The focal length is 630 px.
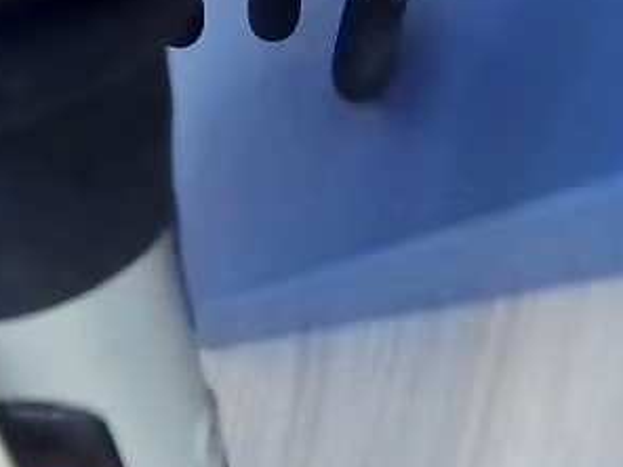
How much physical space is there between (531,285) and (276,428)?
0.331ft

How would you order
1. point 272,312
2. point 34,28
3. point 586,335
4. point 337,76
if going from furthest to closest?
1. point 272,312
2. point 337,76
3. point 586,335
4. point 34,28

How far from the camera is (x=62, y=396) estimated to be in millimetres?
60

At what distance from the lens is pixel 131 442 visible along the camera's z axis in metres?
0.07

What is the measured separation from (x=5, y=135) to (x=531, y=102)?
4.52 inches

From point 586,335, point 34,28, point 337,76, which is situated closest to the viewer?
point 34,28

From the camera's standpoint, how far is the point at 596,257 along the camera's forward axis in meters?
0.13

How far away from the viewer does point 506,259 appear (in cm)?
14.2

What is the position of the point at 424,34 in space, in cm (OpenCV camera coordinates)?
(2.8, -5.0, 16.3)

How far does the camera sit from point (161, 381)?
6.6cm

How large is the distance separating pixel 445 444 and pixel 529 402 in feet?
0.08

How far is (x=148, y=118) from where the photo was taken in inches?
2.27

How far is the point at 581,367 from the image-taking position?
0.13 metres

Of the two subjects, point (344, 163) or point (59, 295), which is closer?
point (59, 295)

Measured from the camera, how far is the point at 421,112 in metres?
0.16

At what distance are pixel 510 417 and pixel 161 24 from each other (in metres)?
0.12

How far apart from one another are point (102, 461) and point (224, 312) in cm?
14.9

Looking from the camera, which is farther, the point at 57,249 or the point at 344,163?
the point at 344,163

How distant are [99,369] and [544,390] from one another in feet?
0.33

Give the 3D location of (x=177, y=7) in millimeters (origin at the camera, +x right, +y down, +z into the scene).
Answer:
(-12, -21, 55)

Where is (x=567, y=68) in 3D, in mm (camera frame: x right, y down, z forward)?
(49, -33, 133)

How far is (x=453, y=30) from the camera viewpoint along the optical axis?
157 millimetres
